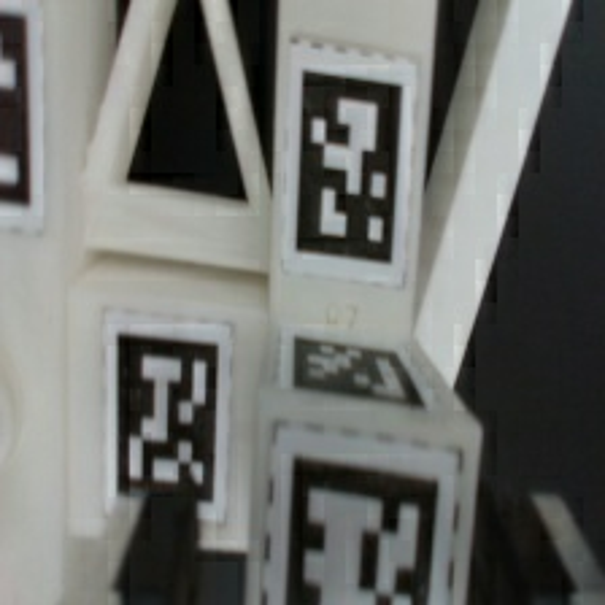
**which of the spot at (352,409) and the spot at (241,112) does the camera see from farther away
Reply in plain English.**
It's the spot at (241,112).

**which of the spot at (44,279) and the spot at (536,401) does the camera see from farther away
Reply in plain English.**
It's the spot at (536,401).

**which of the spot at (217,419) and the spot at (344,536) does the camera see from farther away
Reply in plain English.**
It's the spot at (217,419).

**Estimate depth: the spot at (419,193). Give it in cm. Reply in plain English.**
Roughly 9 cm.

**How long would a straight line from the spot at (44,279) to the spot at (344,536) be? Give it in cm. Reply in plain English.**
Roughly 7 cm.

